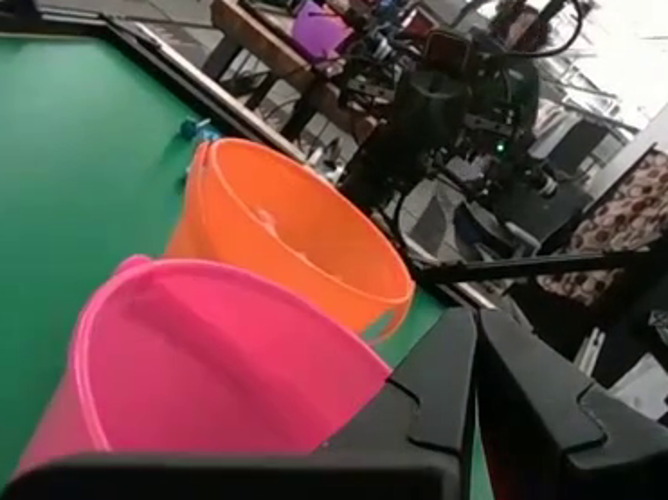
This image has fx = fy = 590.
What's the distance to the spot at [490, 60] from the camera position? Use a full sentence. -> From where the picture was taken, the spot at [490, 60] is about 0.587 m away.
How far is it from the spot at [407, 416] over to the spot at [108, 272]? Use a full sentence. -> Measured in 3D, the distance from the spot at [407, 416] to the spot at [108, 272] is 0.372 m.
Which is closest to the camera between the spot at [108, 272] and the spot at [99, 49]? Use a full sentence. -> Of the spot at [108, 272] and the spot at [99, 49], the one in front from the camera's view is the spot at [108, 272].
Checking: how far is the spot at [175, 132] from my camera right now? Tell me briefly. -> The camera depth at the spot at [175, 132] is 0.656 m.
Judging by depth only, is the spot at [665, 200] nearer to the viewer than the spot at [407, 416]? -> No
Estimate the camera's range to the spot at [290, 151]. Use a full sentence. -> Looking through the camera, the spot at [290, 151] is about 0.832 m away.
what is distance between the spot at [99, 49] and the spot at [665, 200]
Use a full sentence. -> The straight-line distance between the spot at [99, 49] and the spot at [665, 200] is 4.671 m.
